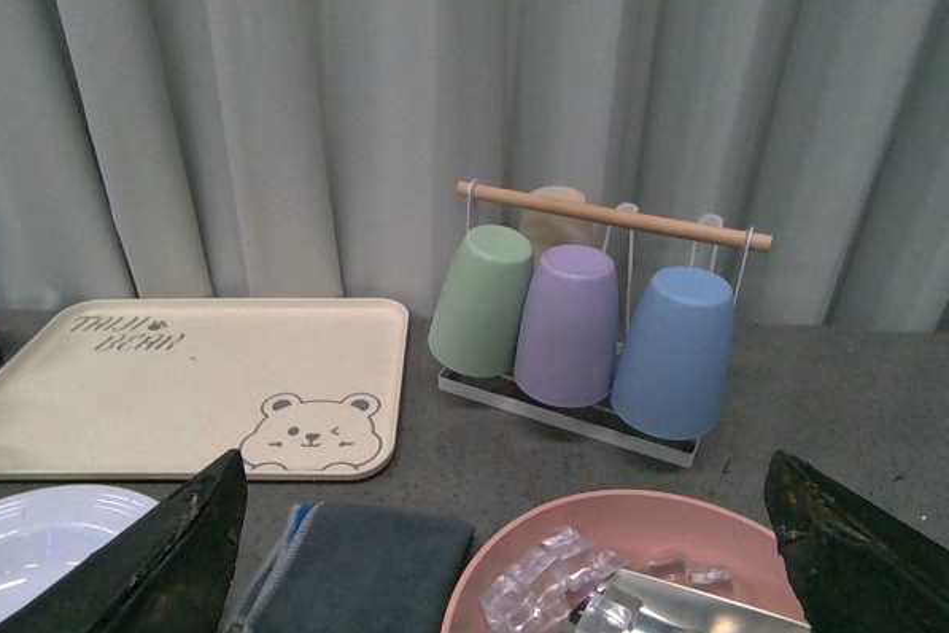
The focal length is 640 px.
pre-approach TCP alignment for the plate seen at <0, 554>: Left 29.8 cm, down 26.7 cm.
viewer distance to the cup rack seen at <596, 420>: 52.0 cm.
lateral correction for the cup rack: Right.
forward distance from the fingertips along the approach axis to the plate seen at <0, 554>: 20.4 cm.
